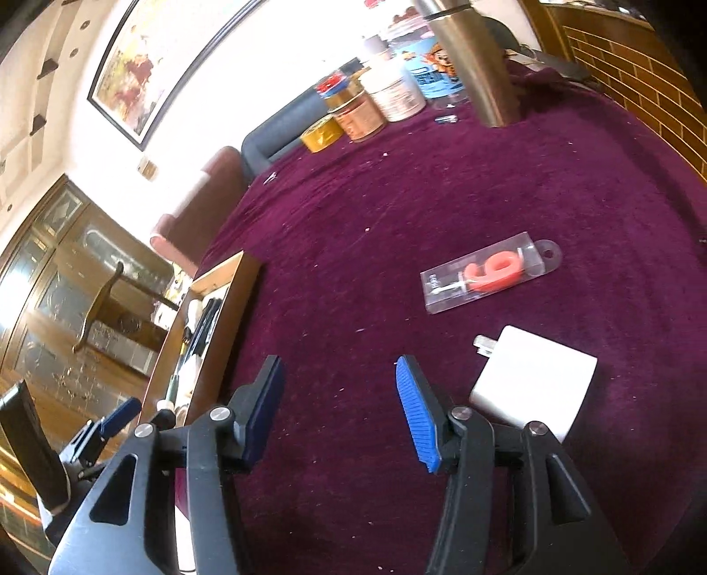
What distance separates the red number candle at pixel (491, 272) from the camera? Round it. 16 cm.
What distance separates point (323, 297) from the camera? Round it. 27 cm.
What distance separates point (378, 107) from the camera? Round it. 41 cm.
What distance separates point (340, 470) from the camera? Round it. 15 cm.
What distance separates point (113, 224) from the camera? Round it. 242 cm.
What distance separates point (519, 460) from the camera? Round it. 6 cm.
